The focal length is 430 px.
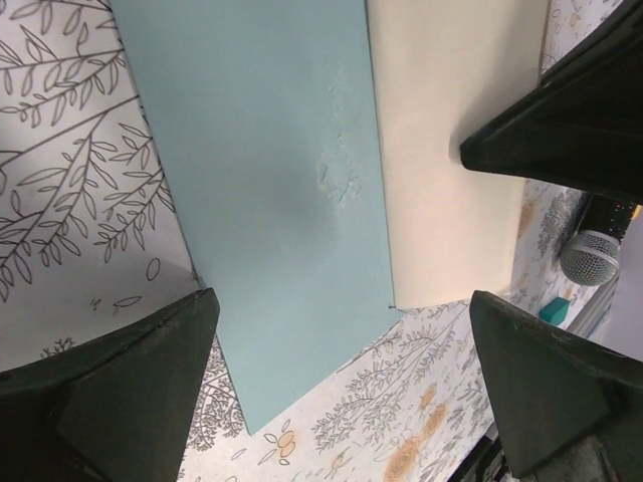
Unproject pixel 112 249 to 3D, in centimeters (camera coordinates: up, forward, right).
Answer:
(-0.3, 12.8, -6.0)

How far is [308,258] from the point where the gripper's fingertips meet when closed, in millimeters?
38

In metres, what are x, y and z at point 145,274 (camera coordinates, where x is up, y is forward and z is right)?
(-0.011, 0.137, -0.055)

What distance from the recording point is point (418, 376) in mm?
287

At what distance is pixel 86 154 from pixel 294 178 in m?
0.070

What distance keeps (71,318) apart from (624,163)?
19.7cm

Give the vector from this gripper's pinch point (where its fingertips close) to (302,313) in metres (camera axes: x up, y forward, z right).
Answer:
(-0.012, 0.043, -0.015)

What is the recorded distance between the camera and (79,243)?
0.401 feet

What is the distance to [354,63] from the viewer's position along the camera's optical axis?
0.166 meters

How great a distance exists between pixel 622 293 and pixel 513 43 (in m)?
0.672

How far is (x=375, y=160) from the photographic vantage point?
0.190m

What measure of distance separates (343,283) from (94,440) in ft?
0.443

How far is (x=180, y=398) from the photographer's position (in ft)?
0.382

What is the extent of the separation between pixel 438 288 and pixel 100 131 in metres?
0.171

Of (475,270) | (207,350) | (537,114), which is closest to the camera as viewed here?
(207,350)

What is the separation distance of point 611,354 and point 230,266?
11.9 cm

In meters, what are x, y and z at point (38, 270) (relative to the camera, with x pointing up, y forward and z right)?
(-0.008, 0.118, -0.074)

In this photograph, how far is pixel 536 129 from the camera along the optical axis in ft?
0.541

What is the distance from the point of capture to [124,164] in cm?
12.3

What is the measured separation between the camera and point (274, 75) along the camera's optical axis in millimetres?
145

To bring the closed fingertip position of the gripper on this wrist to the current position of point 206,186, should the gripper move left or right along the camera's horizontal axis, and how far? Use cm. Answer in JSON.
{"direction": "left", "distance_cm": 4.4}

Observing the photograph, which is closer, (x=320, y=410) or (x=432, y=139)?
(x=432, y=139)

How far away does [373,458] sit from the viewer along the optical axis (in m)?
0.282

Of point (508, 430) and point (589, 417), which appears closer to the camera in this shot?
point (589, 417)

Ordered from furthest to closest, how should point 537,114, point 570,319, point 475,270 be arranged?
point 570,319
point 475,270
point 537,114

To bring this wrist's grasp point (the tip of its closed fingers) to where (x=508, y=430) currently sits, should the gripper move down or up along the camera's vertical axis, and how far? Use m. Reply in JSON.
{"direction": "down", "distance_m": 0.030}

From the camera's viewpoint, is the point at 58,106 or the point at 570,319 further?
the point at 570,319
